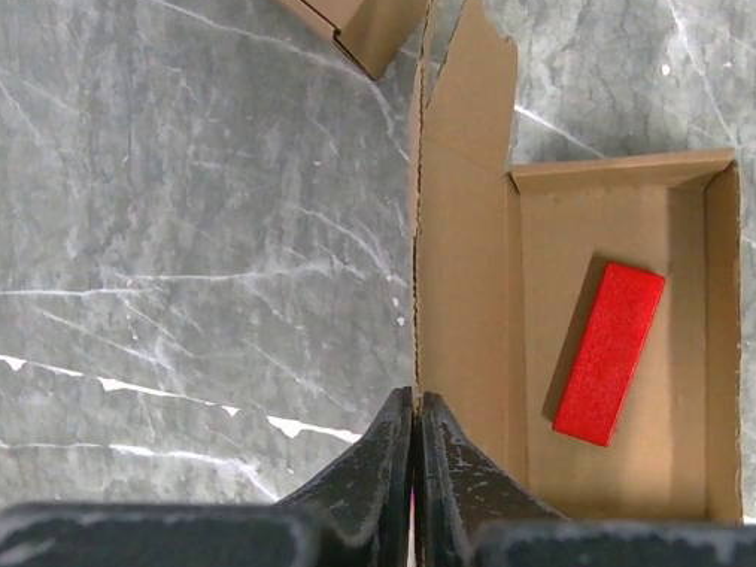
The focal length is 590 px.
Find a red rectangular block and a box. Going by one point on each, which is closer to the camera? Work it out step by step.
Red rectangular block: pixel (628, 293), depth ~ 27.5 cm
Box: pixel (363, 9), depth ~ 25.0 cm
Compare the depths: 25.0 < 27.5
Closer to the camera: box
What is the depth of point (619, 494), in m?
0.299
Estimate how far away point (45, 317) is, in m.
0.368
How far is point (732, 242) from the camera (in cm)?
24.4
